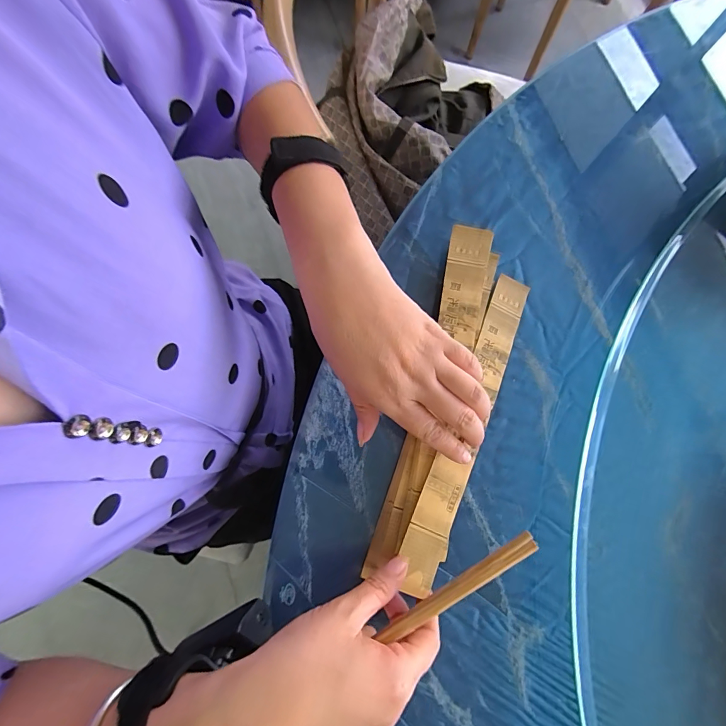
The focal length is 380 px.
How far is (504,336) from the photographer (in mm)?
320

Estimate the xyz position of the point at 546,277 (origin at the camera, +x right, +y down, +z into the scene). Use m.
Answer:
(0.165, -0.077, 0.342)

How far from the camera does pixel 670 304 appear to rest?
1.046ft

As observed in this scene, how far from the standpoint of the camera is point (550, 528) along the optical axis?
1.002 feet

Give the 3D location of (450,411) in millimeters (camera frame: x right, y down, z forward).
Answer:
(56, 31, 245)

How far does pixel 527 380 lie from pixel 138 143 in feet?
1.075

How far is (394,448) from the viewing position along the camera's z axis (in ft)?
1.020

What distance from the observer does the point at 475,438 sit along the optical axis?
0.258m

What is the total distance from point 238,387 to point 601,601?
1.093 feet

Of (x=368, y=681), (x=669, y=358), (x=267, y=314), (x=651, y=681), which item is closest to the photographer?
(x=368, y=681)

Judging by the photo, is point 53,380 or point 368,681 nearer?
point 53,380

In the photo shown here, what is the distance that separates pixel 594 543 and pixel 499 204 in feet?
1.000

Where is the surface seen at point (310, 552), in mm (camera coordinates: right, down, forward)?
(-41, 148, 298)

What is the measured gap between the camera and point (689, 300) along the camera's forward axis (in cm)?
31.4

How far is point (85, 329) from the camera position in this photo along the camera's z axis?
0.597 ft

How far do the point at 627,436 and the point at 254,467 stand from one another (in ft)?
1.168

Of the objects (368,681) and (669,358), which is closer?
(368,681)

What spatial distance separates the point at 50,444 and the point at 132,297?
0.261 ft

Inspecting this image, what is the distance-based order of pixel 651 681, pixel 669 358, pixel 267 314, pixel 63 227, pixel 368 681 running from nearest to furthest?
pixel 63 227 → pixel 368 681 → pixel 651 681 → pixel 669 358 → pixel 267 314

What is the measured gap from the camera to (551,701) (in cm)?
28.2

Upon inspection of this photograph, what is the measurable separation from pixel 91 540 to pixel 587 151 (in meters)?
0.492

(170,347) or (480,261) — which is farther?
(480,261)

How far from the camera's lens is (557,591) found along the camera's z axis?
29.5 cm
